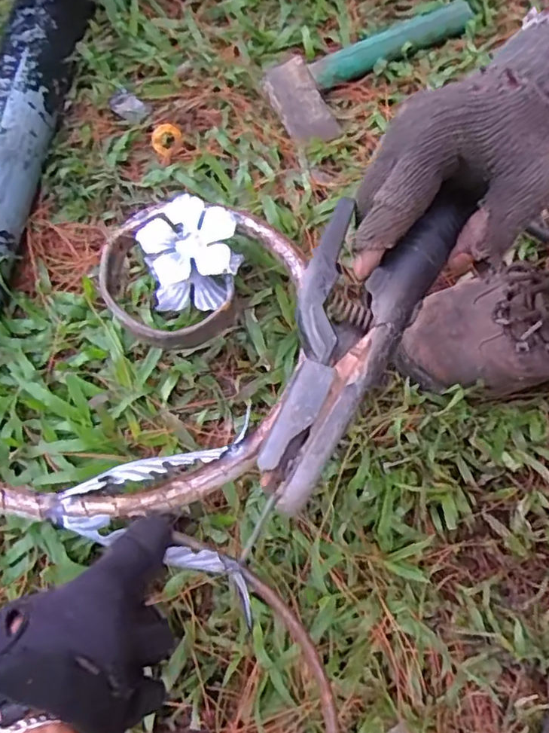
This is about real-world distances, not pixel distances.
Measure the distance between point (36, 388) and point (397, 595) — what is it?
0.35 m

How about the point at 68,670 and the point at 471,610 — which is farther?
the point at 471,610

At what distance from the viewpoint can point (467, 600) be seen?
1.509 ft

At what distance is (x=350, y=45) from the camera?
666mm

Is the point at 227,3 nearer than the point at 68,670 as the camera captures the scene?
No

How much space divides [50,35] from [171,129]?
16.3cm

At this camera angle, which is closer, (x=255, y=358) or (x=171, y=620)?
(x=171, y=620)

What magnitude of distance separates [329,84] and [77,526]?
21.11 inches

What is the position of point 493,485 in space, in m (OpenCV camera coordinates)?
(0.193, 0.105, 0.500)

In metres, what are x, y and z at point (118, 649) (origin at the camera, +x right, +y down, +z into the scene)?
(-0.074, 0.133, 0.265)

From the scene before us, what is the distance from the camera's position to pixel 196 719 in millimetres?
414

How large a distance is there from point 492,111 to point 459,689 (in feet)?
1.33

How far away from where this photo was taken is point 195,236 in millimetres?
464

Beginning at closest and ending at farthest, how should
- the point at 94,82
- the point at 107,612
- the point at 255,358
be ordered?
1. the point at 107,612
2. the point at 255,358
3. the point at 94,82

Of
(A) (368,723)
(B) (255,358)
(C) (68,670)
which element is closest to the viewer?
(C) (68,670)

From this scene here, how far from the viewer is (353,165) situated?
62.7 cm

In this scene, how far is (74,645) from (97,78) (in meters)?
0.61

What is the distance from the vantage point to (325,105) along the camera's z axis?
2.115ft

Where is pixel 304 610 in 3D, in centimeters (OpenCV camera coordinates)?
(2.4, 19.6, 45.1)

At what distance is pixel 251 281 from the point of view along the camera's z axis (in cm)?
55.3

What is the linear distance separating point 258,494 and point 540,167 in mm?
302

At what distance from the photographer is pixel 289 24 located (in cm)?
68.3

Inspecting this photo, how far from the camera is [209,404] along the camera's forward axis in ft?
1.70
